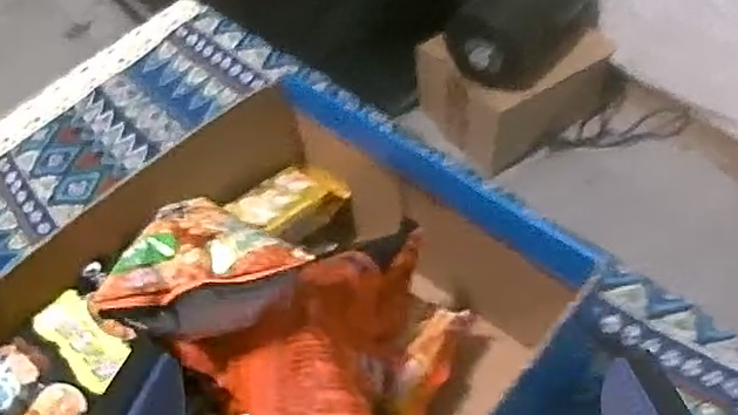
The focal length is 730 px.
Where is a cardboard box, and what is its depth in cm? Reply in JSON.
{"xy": [493, 126], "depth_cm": 92.5}
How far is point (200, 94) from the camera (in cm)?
58.1
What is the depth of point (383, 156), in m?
0.393
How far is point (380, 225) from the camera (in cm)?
44.0
